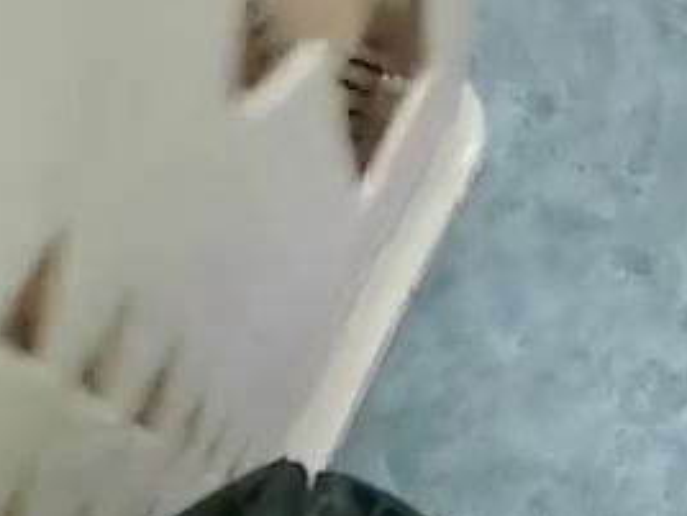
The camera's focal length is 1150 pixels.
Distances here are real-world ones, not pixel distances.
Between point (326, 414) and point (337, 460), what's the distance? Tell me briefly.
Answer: That's roughly 1.0 cm.
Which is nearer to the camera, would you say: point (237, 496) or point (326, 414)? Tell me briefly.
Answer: Point (237, 496) is closer to the camera.
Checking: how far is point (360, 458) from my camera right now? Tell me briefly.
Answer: Looks like 20.2 cm.
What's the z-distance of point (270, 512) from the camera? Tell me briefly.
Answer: I'd say 11.6 cm.
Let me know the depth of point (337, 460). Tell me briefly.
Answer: 20.2 cm, roughly.
